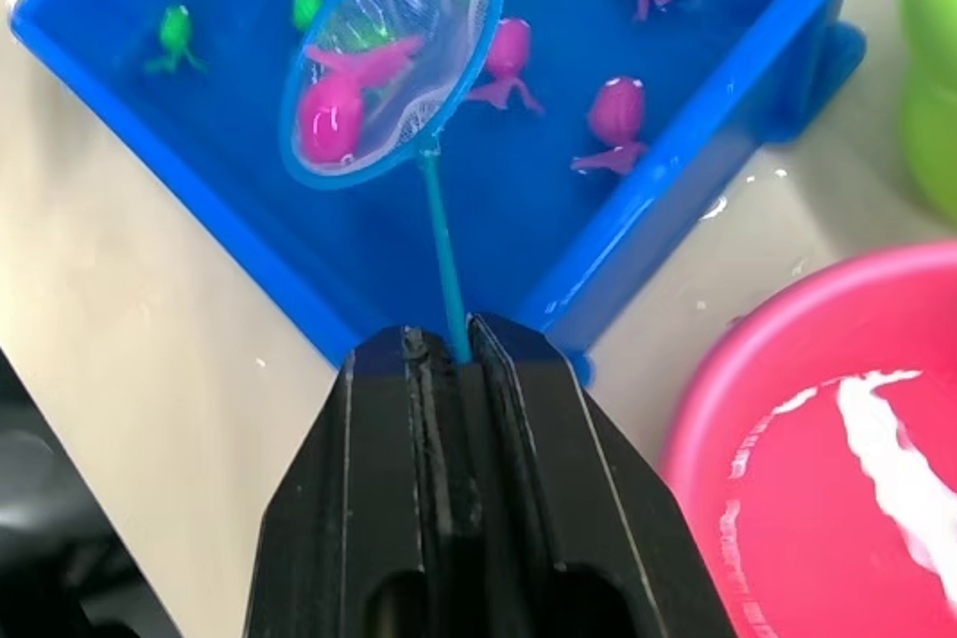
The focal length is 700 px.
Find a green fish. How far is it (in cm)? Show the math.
Position in the image: (178, 29)
Endpoints: (171, 8), (174, 71)
Size in the image = sqrt((174 - 171)**2 + (71 - 8)**2) = 63 px
Physical size ~ 3.1 cm
Depth = focal length * physical size / size in the image = 700 * 3.1 / 63 = 34.4 cm
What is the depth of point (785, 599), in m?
0.185
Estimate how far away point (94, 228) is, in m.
0.366
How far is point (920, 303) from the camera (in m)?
0.165
